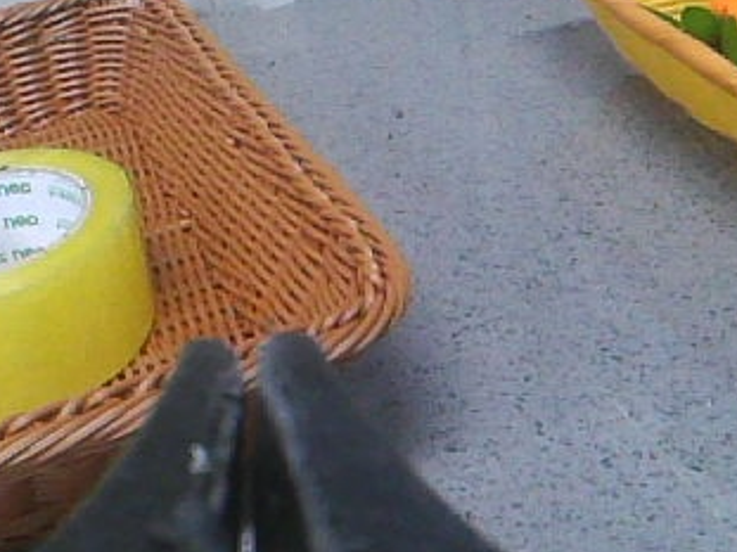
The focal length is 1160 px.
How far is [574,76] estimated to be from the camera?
59.9 centimetres

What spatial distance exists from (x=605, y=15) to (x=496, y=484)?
243mm

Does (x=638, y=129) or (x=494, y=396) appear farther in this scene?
(x=638, y=129)

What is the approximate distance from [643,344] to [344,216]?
0.382ft

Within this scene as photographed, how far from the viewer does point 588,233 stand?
1.559 feet

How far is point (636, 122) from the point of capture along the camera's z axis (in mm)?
550

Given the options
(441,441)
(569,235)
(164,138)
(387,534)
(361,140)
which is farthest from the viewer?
(361,140)

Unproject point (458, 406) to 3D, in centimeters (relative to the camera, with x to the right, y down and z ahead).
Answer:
(2.9, 4.2, 39.8)

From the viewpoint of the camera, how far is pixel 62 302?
0.369 metres

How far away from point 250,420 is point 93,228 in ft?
0.985

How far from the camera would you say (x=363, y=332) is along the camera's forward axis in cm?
32.8

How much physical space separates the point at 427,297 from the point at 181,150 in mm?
130

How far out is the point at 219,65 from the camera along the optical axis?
1.588ft

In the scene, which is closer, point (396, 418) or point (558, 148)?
point (396, 418)

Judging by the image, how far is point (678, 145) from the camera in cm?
52.7

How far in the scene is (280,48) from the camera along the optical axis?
666 millimetres

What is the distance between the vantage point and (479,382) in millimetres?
408

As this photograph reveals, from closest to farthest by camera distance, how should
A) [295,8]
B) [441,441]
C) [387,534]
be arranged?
[387,534] < [441,441] < [295,8]

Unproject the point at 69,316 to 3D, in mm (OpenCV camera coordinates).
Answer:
(-96, 13, 373)

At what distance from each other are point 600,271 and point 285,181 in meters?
0.126

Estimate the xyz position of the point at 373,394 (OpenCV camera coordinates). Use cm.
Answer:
(0.1, 4.0, 40.5)

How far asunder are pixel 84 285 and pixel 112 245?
0.018m

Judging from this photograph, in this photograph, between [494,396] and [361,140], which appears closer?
[494,396]
